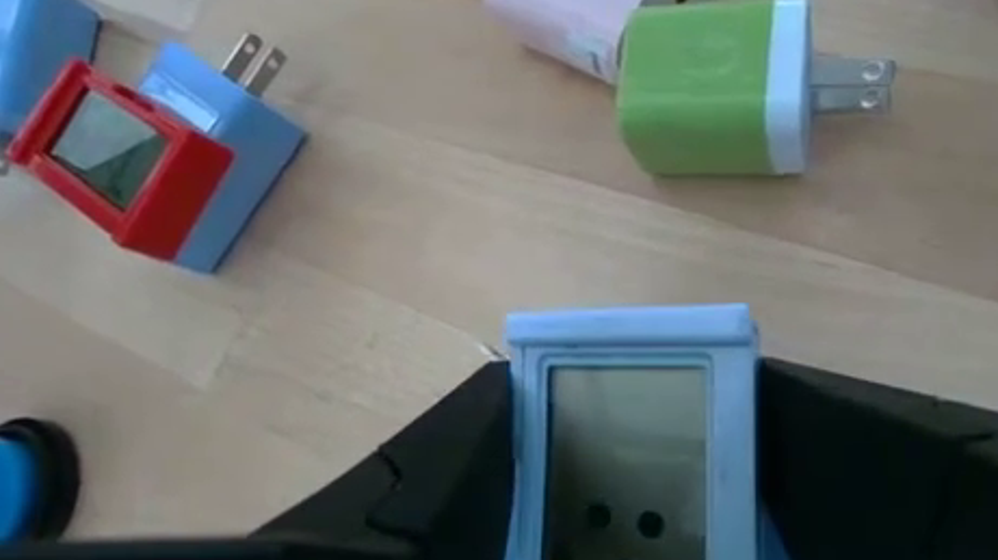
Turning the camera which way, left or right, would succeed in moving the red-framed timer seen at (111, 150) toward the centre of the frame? left
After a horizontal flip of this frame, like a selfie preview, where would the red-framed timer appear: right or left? right
